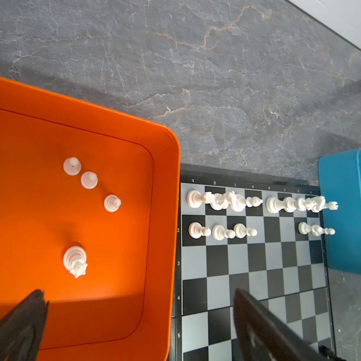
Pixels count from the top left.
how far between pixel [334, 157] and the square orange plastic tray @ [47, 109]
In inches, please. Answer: about 17.2 in
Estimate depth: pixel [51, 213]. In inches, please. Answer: about 6.3 in
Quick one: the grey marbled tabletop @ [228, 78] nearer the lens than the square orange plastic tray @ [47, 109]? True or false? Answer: false
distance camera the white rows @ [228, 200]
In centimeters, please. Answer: about 22.8 cm
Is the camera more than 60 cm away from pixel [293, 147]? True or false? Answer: false
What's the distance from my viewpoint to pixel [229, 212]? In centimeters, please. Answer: about 25.9 cm
